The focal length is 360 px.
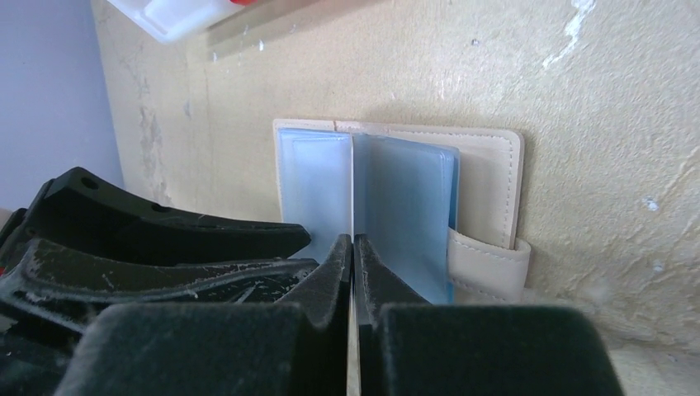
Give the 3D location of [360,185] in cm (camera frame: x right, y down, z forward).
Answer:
(0.2, -0.9, 18.0)

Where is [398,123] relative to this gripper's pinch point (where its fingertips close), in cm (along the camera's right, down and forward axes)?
(2.1, -5.3, 1.7)

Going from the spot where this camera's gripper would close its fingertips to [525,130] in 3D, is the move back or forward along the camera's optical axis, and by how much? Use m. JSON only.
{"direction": "back", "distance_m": 0.023}

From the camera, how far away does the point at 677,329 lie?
0.352 ft

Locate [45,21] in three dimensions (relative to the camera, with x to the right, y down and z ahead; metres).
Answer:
(-0.464, -0.274, 0.530)

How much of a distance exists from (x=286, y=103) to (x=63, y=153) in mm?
564

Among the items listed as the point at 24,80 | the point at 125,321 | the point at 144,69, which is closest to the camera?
the point at 125,321

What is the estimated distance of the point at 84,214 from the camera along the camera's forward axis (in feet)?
0.535

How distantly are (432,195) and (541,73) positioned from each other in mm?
57

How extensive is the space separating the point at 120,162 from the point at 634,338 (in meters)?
0.705

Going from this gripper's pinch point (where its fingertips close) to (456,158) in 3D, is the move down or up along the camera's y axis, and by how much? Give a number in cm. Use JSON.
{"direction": "up", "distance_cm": 3.1}

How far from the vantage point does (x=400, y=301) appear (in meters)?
0.079

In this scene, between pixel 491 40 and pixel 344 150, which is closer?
pixel 491 40

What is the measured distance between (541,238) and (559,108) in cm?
4.7

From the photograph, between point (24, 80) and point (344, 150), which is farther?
point (24, 80)

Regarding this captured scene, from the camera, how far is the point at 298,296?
82mm

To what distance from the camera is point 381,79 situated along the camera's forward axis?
168mm

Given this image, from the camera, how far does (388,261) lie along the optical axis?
173mm

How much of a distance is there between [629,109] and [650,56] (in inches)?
0.57

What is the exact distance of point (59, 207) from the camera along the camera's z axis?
15.8cm

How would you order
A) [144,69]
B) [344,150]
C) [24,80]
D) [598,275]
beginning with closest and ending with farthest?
[598,275] < [344,150] < [144,69] < [24,80]

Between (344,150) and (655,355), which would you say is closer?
(655,355)

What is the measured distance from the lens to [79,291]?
124mm

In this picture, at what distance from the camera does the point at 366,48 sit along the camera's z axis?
17.1 centimetres

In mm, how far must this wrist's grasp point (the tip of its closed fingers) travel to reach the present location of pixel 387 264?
33

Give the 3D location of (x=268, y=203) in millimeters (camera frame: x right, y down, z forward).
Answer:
(-66, -1, 269)

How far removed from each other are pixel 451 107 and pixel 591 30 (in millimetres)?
52
